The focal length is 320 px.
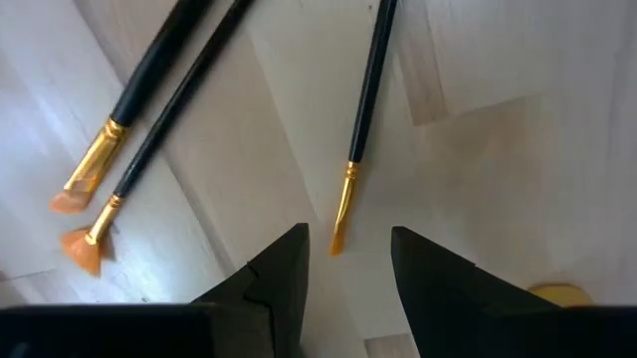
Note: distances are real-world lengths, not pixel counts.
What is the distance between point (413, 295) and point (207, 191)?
0.286ft

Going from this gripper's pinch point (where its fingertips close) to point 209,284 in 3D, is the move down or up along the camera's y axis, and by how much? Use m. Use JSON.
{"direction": "down", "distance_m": 0.029}

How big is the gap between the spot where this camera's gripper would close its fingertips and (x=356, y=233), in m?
0.022

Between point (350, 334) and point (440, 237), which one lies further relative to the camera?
point (350, 334)

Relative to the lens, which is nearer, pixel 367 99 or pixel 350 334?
pixel 367 99

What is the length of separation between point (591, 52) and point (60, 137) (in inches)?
7.46

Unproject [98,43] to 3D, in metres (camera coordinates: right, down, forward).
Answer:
(-0.077, -0.048, 0.110)

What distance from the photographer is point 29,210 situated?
0.469ft

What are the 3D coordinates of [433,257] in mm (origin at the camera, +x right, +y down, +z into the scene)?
(28, 19, 80)

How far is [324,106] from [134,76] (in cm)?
6.7

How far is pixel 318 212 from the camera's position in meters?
0.129

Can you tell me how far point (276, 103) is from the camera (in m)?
0.113

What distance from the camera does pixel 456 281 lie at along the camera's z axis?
0.220 ft

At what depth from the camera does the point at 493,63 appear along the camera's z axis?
0.331ft

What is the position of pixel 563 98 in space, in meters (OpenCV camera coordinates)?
(0.078, -0.027, 0.103)

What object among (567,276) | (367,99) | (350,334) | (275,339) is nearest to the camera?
(275,339)

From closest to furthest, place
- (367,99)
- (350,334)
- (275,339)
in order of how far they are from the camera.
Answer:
(275,339) → (367,99) → (350,334)

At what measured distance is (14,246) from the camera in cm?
15.3

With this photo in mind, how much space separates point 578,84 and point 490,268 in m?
0.075

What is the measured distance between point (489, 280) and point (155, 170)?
0.398ft

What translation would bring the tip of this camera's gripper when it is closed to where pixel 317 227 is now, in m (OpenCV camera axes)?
(-0.012, -0.001, 0.022)

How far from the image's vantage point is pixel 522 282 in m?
0.133

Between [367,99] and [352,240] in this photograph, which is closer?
[367,99]

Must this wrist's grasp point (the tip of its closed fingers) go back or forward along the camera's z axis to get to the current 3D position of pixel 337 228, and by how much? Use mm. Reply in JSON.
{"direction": "forward", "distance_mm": 20}

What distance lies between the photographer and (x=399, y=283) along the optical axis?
98mm

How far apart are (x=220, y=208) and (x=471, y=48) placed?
0.108 metres

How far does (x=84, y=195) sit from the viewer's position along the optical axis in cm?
13.6
